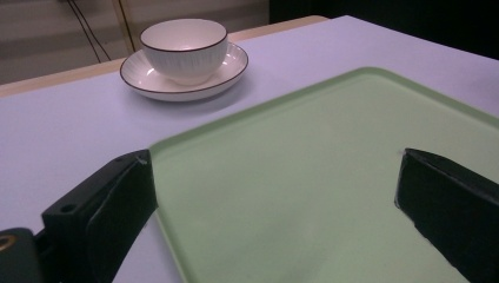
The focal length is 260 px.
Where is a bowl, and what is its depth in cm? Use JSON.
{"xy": [184, 44], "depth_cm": 38.6}
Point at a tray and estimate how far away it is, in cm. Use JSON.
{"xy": [275, 179], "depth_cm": 24.3}
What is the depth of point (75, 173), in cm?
25.1
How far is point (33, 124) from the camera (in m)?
0.308
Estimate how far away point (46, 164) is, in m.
0.260
